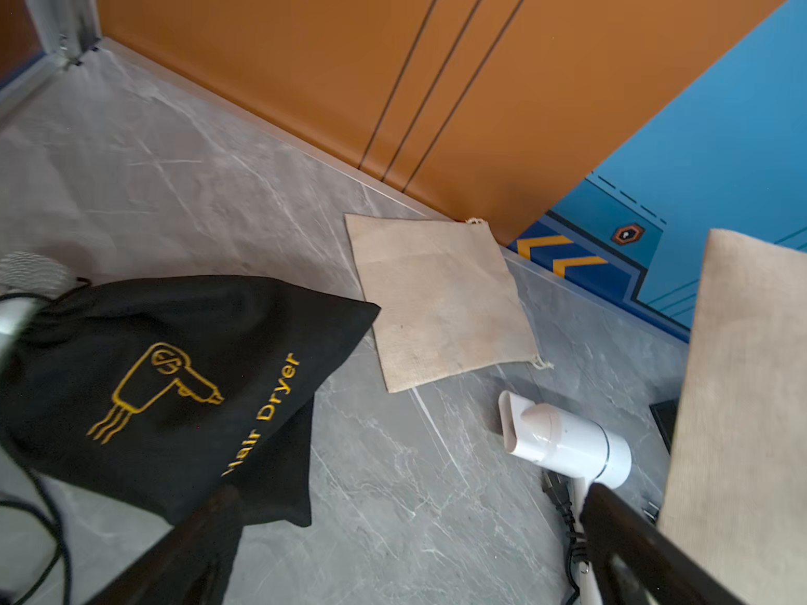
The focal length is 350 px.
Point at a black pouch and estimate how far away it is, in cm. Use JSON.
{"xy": [160, 381], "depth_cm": 22.9}
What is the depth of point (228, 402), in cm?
23.5
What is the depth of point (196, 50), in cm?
40.8
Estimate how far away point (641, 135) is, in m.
0.427
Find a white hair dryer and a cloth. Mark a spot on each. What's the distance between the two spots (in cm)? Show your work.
White hair dryer: pixel (557, 440), depth ≈ 37.4 cm
Cloth: pixel (450, 325), depth ≈ 44.2 cm
Gap in the image plane ≈ 15.5 cm
Depth gap = 44.2 - 37.4 = 6.8 cm
Distance = √(gap in the image plane² + depth gap²) = √(15.5² + 6.8²) = 16.9 cm
